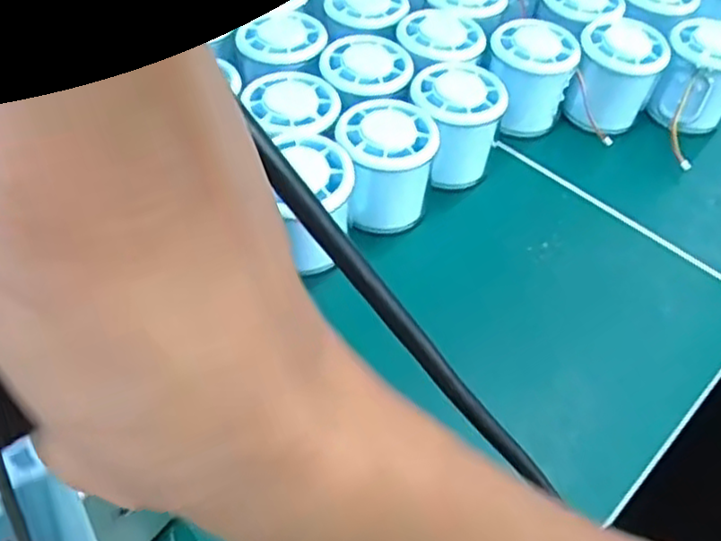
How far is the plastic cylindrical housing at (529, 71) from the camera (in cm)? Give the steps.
Edges: (534, 18), (534, 137)
True size ~ 8.0 cm
Apparent size = 137 - 18 = 119 px
Focal length ~ 710 px
Distance from the camera = focal length * true size / apparent size = 710 * 8.0 / 119 = 47.7 cm
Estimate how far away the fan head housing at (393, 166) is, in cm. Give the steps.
Edges: (387, 98), (387, 234)
True size ~ 7.9 cm
Apparent size = 234 - 98 = 136 px
Distance from the camera = focal length * true size / apparent size = 710 * 7.9 / 136 = 41.2 cm
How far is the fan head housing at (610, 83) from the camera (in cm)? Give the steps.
Edges: (633, 19), (604, 133)
True size ~ 7.9 cm
Apparent size = sqrt((633 - 604)**2 + (133 - 19)**2) = 118 px
Distance from the camera = focal length * true size / apparent size = 710 * 7.9 / 118 = 47.5 cm
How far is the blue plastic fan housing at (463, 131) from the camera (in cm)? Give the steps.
Edges: (459, 62), (459, 190)
True size ~ 7.9 cm
Apparent size = 190 - 62 = 128 px
Distance from the camera = focal length * true size / apparent size = 710 * 7.9 / 128 = 43.8 cm
